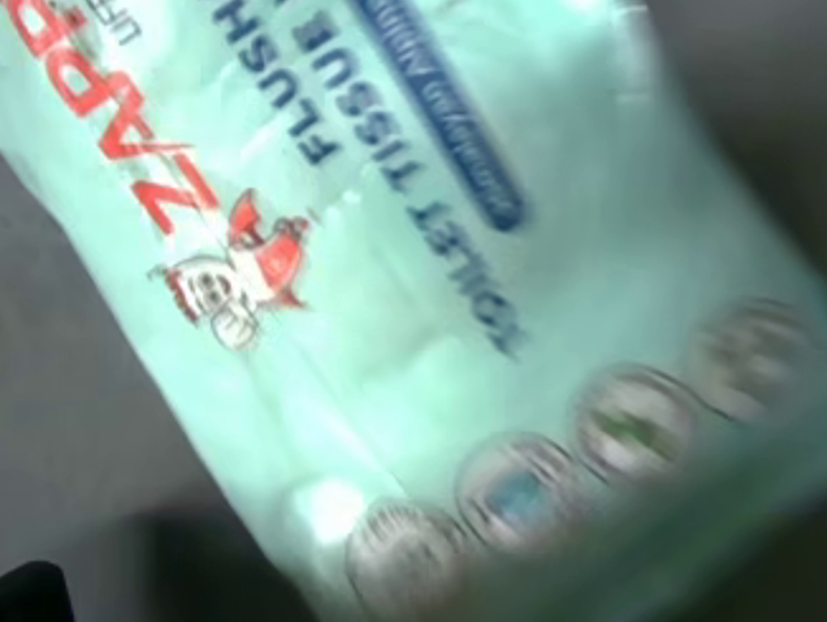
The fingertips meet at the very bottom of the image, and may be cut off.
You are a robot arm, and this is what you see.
For the tool tip to get to the packet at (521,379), move it 0.4 inches right, 1.0 inches up and 0.4 inches forward.
